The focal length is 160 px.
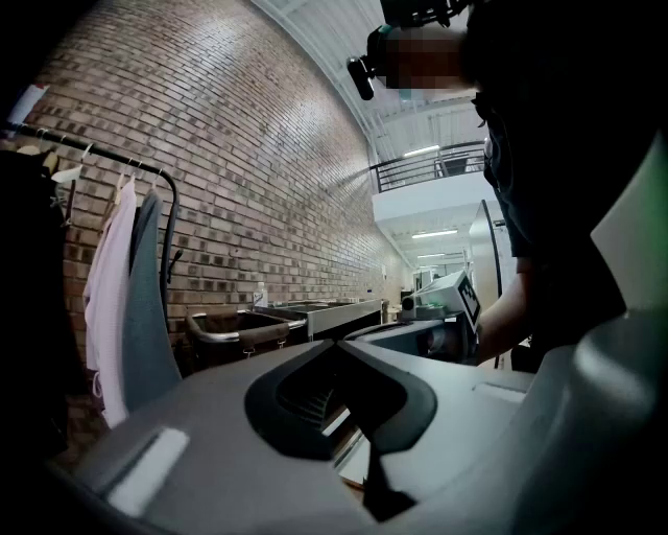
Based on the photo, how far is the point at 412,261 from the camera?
514.4 cm

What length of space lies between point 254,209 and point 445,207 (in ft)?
9.75

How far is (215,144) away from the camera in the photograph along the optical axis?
0.63 metres

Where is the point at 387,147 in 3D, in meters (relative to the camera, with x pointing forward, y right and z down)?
(3.896, 1.585, -3.516)

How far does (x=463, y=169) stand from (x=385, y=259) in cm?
257.7

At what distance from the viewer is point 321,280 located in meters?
1.40

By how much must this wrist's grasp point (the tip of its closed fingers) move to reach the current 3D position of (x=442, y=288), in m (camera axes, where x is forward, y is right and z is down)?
(0.057, 0.121, -0.026)

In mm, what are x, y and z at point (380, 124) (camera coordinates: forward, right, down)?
(3403, 1279, -3922)

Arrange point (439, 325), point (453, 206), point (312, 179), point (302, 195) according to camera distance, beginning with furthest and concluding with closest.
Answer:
point (453, 206) → point (312, 179) → point (302, 195) → point (439, 325)

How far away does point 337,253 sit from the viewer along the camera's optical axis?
5.540 ft

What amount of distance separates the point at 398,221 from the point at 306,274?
2.55 metres

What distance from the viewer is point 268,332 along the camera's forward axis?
39.4 cm

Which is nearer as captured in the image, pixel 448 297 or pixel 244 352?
pixel 448 297

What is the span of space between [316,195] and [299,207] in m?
0.32

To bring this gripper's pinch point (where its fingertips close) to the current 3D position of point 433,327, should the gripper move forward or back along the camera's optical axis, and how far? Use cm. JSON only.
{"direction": "forward", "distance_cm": 3.8}

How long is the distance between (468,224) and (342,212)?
10.815 ft

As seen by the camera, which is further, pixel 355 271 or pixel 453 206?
pixel 453 206

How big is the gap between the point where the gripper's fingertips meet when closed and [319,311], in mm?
473

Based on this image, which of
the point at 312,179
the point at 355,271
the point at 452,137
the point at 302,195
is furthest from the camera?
the point at 452,137

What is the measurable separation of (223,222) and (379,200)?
9.744 ft

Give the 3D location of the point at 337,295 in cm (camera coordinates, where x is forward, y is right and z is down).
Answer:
(161.5, 3.6, 29.9)

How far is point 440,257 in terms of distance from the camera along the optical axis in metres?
4.78

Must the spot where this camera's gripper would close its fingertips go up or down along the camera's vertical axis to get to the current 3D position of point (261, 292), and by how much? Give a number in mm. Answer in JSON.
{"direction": "down", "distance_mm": 81}

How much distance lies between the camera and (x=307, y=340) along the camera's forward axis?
0.50 m

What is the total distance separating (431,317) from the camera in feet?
0.56

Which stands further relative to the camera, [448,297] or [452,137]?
[452,137]

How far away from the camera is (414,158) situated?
2.94m
